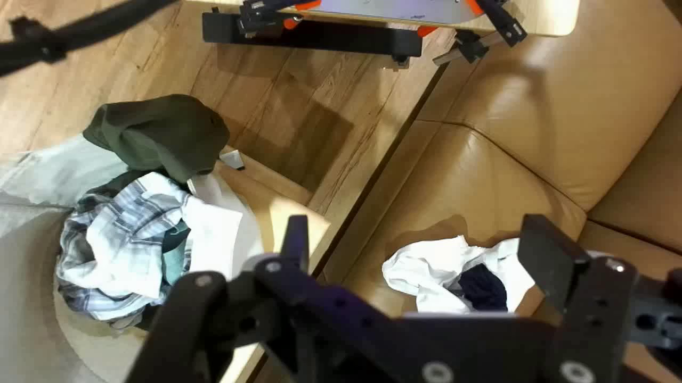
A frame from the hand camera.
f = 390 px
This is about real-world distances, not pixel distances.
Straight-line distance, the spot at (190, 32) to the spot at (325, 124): 49.0 cm.
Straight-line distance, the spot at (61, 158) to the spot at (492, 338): 56.9 cm.
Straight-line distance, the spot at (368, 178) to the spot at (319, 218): 51.6 cm.
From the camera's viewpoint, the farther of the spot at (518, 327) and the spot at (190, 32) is the spot at (190, 32).
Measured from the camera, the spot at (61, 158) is 49.5 cm away.
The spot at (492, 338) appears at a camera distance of 8.9 cm.
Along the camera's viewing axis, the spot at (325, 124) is 132.1 cm out.
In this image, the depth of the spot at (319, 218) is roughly 91.3 cm.
